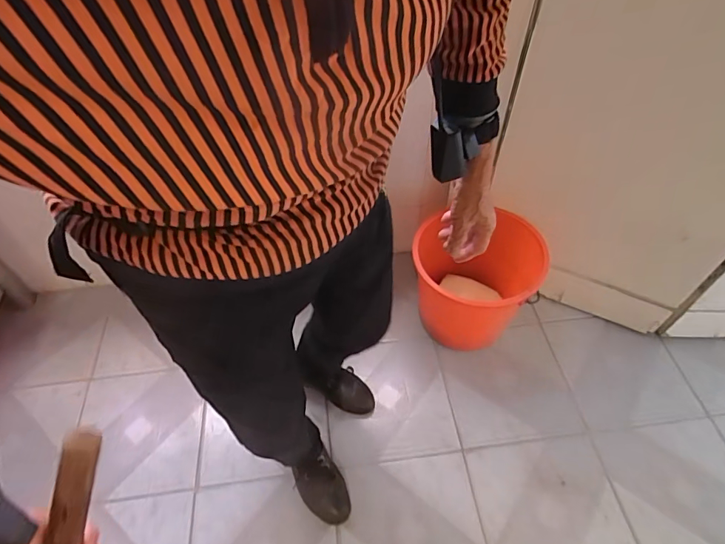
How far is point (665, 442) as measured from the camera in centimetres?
108.2

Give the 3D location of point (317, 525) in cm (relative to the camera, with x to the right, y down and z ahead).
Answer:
(-9.7, 54.9, 95.8)

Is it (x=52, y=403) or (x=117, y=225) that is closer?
(x=117, y=225)

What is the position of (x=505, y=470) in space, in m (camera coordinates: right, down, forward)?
(0.327, 0.452, 1.010)

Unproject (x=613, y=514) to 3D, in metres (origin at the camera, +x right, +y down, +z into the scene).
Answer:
(0.546, 0.525, 0.964)

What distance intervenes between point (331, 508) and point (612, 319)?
0.91m

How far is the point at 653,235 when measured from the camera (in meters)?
1.04

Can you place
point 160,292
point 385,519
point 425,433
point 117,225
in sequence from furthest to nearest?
point 425,433 > point 385,519 > point 160,292 > point 117,225

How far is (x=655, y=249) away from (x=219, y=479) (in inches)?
45.57

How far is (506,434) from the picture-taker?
1056 mm

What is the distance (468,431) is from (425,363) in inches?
7.92

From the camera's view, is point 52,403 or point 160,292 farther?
point 52,403

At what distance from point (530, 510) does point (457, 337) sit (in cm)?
41.3

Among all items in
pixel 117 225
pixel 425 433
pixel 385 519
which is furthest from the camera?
pixel 425 433

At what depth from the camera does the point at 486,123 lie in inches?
18.38

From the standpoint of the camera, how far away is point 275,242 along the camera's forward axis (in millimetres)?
343

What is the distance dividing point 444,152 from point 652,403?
1.06 metres

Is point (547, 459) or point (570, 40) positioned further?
point (570, 40)

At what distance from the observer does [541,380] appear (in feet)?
3.74

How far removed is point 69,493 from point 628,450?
1.20m

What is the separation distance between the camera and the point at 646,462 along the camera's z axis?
106.3cm

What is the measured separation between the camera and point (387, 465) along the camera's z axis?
40.53 inches

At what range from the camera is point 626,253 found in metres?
1.10
